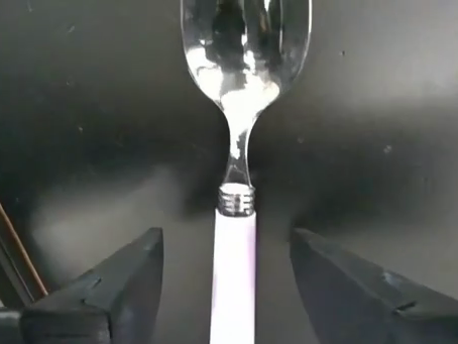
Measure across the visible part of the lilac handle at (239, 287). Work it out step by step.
True span: about 1.3 cm
Edge pixels: (213, 286), (254, 288)
Span in the image = sqrt((254 - 213)^2 + (288 - 286)^2) = 41 px
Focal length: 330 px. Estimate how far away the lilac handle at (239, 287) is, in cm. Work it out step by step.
Depth = focal length * true span / span in the image = 330 * 1.3 / 41 = 10.5 cm
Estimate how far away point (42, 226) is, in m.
0.125
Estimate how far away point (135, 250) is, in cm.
8.6
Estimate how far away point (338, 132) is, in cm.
9.6
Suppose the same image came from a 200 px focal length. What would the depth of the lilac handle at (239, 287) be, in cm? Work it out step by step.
Depth = focal length * true span / span in the image = 200 * 1.3 / 41 = 6.3 cm
